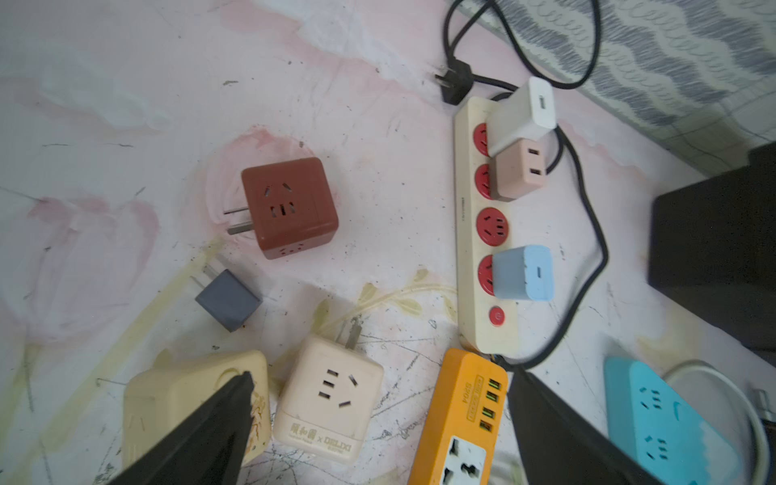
The gap between the jaw tips and the orange power strip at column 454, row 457 is about 17.1 centimeters.
Relative to the gripper, the white adapter at column 327, row 403 is on the left.
Getting the TCP in line with the plug at column 456, row 83 takes 8.3 centimeters to the right and 9.3 centimeters up.
Ignoring sideways offset, the plug at column 456, row 83 is ahead of the fingertips along the approach axis by 28.0 centimeters.
In the tool frame, the up-or-down offset from the tool line to the white adapter at column 327, row 403 is 7.5 centimeters down.
